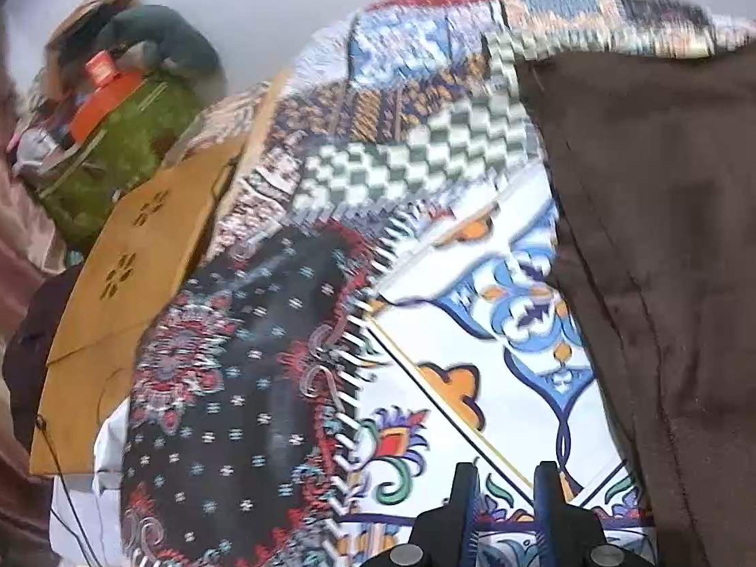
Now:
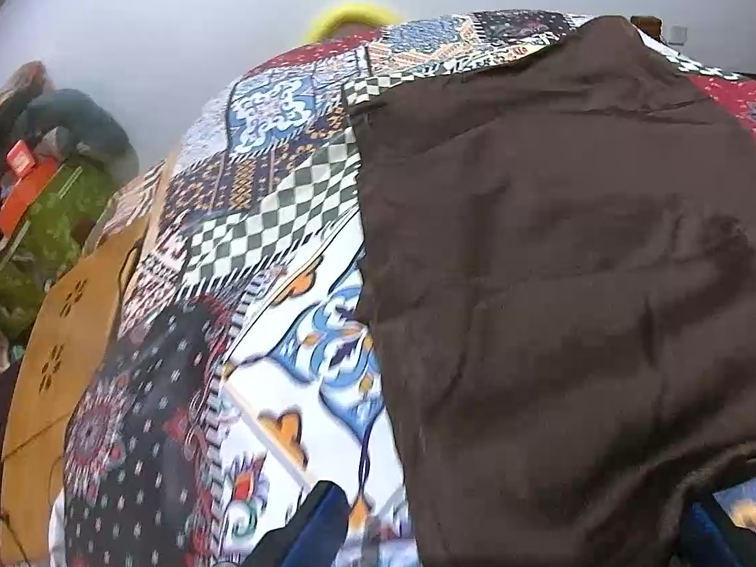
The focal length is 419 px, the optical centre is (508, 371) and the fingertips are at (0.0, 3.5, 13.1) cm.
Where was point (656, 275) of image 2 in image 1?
out of view
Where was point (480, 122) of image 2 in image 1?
[662, 107]
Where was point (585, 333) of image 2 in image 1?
out of view
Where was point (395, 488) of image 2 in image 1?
[609, 470]
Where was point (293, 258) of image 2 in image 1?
[456, 200]
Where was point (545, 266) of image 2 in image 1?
out of view
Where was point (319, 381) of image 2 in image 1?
[504, 340]
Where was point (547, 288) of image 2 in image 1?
out of view
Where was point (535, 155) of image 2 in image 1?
[732, 157]
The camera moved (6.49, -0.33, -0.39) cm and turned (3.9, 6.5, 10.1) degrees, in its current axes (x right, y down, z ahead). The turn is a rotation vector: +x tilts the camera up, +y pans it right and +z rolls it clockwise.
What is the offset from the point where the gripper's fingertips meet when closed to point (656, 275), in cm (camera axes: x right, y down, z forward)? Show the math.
Match in image 1: out of view, so can't triangulate
Depth ≈ 15.6 cm
Right of the camera ≈ 5.9 cm
Down from the camera ≈ -3.8 cm
Offset = (right, down, depth) − fingertips = (5.9, -3.8, 15.6) − (0.0, 3.5, 13.1) = (5.9, -7.3, 2.5) cm
Is that point where the fingertips would close? no
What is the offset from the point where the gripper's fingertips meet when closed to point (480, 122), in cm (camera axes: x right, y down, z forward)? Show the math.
Match in image 1: (662, 107)
Lens distortion: too large to triangulate
Depth ≈ 24.2 cm
Right of the camera ≈ -1.9 cm
Down from the camera ≈ -16.5 cm
Offset = (right, down, depth) − fingertips = (-1.9, -16.5, 24.2) − (0.0, 3.5, 13.1) = (-1.9, -20.0, 11.1) cm
Is that point where the fingertips would close? no
